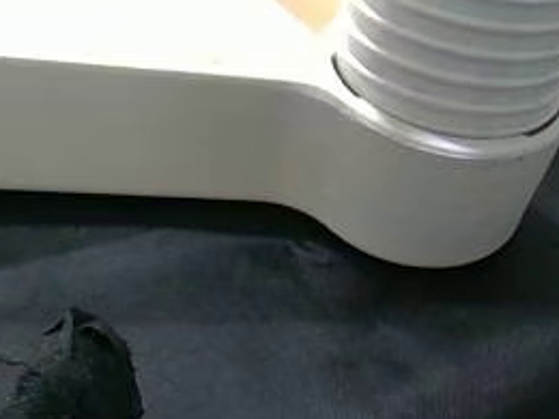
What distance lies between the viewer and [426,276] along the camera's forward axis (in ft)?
0.588

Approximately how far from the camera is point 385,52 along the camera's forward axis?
161 mm

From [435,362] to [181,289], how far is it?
0.166 ft

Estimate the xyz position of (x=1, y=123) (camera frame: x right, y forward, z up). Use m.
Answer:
(-0.052, 0.168, 0.016)

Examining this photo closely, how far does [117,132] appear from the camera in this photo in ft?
0.561

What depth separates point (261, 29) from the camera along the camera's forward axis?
7.71 inches

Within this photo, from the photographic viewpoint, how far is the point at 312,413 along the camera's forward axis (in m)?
0.151

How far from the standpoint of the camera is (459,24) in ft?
0.495

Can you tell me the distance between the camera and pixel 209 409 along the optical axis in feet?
0.484

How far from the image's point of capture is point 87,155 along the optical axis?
0.174 meters

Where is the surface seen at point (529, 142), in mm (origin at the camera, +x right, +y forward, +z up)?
(49, 168, 13)

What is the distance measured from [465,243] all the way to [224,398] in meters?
0.060

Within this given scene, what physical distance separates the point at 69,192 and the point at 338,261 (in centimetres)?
5.7

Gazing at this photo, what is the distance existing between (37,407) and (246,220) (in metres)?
0.108

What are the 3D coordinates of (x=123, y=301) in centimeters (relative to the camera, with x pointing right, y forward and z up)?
(-2.9, 16.4, -1.7)

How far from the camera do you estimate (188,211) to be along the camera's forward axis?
185mm

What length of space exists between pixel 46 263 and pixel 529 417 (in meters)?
0.096

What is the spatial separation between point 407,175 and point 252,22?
0.059m
